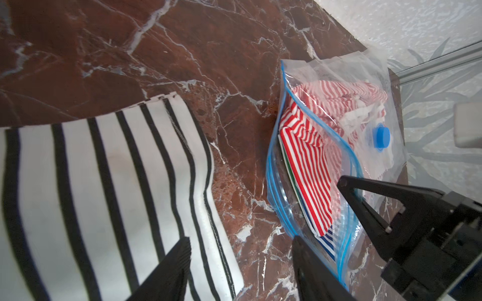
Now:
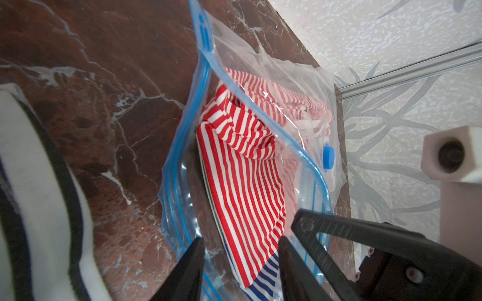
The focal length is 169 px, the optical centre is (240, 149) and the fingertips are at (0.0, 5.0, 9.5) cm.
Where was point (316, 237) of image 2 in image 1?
[353, 191]
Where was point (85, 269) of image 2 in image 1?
[208, 194]
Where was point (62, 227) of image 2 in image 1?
[204, 166]
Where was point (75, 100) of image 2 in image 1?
[197, 99]
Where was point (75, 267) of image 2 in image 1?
[205, 190]
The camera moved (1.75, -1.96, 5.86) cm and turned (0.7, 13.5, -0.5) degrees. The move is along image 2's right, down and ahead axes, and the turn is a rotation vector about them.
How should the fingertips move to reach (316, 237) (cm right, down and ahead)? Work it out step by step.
In image 1: (353, 191)
Lens distortion: small
Without the rotation = (353, 191) rotated by (-0.7, -13.5, 0.5) degrees = (302, 189)
Disparity in y = 189 - 237 = -48 px
Pixels from centre = 189 - 149 = 40 px
Depth = (focal length · move down - pixels from centre · move ahead) / disparity = (169 · (-1.96) - 40 · 5.86) / (-48) = (-331.24 - 234.4) / (-48) = -565.64 / (-48) = 11.8 cm
Right of the camera ≈ 5.4 cm
Down from the camera ≈ 5.8 cm
Offset = (right, down, depth) - fingertips = (5.4, 5.8, 11.8) - (0.0, 5.0, 9.5) = (5.4, 0.8, 2.3) cm
Would the fingertips close on that exact spot? no
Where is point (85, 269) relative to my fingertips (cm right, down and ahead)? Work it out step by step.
In image 1: (208, 194)
Lens distortion: small
Without the rotation = (208, 194) rotated by (-0.7, -13.5, 0.5) degrees = (163, 199)
Disparity in x = 163 - 85 = 78 px
Pixels from centre = 163 - 240 = -77 px
Depth = (focal length · move right - pixels from centre · move ahead) / disparity = (169 · 1.75 - (-77) · 5.86) / 78 = (295.75 - (-451.22)) / 78 = 746.97 / 78 = 9.6 cm
Right of the camera ≈ -8.8 cm
Down from the camera ≈ 6.4 cm
Offset = (right, down, depth) - fingertips = (-8.8, 6.4, 9.6) - (0.0, 5.0, 9.5) = (-8.8, 1.4, 0.1) cm
Would the fingertips close on that exact spot? no
